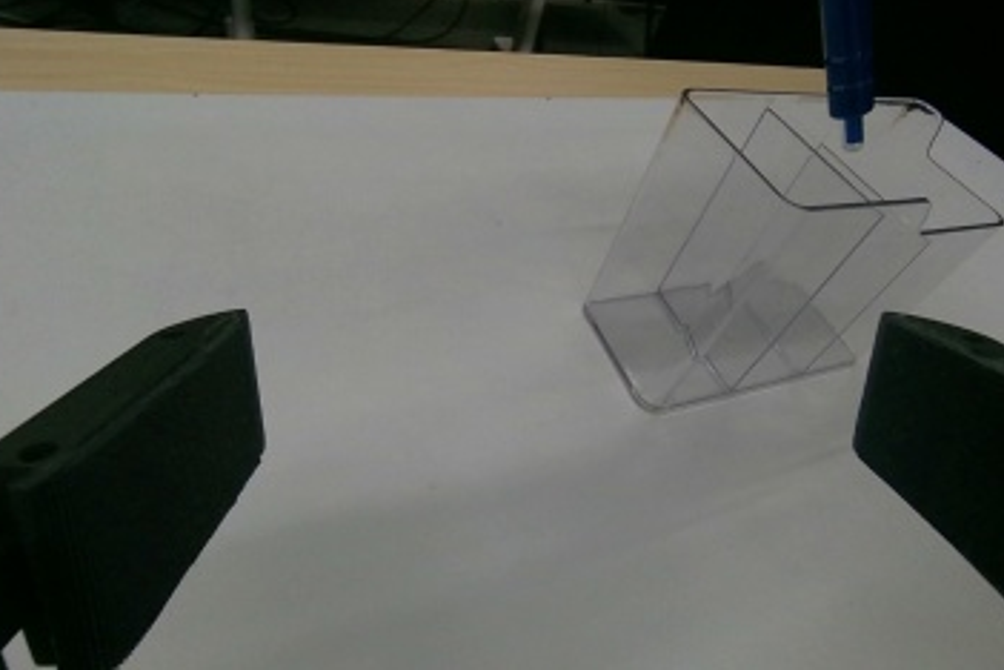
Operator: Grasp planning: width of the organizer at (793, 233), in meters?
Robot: Something like 0.162 meters.
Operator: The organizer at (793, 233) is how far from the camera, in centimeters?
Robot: Approximately 17.3 centimeters.
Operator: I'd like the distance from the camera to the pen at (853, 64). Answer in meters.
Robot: That's 0.168 meters.
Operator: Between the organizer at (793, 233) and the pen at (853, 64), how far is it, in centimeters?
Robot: roughly 4.8 centimeters
